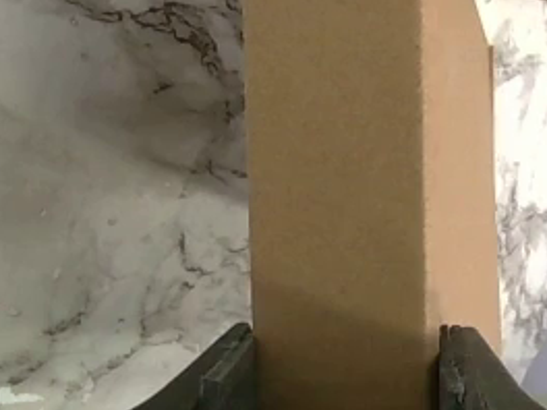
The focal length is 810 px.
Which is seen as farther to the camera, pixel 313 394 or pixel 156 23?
pixel 156 23

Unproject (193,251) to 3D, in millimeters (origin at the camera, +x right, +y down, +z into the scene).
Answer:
(-29, 18, 311)

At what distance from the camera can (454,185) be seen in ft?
0.545

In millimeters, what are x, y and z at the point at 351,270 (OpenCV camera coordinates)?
(12, 10, 129)

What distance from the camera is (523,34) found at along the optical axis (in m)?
0.451

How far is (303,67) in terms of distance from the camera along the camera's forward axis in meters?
0.131

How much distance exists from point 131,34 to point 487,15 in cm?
22.3

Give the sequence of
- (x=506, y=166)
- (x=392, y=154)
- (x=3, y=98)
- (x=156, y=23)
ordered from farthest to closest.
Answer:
(x=506, y=166), (x=156, y=23), (x=3, y=98), (x=392, y=154)

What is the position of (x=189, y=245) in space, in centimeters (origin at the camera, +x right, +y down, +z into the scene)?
(-3.0, 1.5, 30.7)

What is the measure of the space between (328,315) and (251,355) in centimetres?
1.4

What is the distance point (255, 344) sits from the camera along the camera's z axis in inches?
5.26

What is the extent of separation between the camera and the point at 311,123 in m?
0.130

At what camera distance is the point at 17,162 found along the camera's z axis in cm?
23.7

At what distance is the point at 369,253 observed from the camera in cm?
12.8

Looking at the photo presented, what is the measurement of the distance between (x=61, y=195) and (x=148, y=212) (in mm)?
37

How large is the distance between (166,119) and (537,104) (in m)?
0.316

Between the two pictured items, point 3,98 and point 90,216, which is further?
point 90,216

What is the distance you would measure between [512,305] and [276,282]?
56.0 cm

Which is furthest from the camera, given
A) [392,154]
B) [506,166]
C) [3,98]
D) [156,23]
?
[506,166]

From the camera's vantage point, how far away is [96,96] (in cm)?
24.7

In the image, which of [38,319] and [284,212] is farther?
[38,319]

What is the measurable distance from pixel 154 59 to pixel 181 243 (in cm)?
7.4

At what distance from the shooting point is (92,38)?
238 millimetres
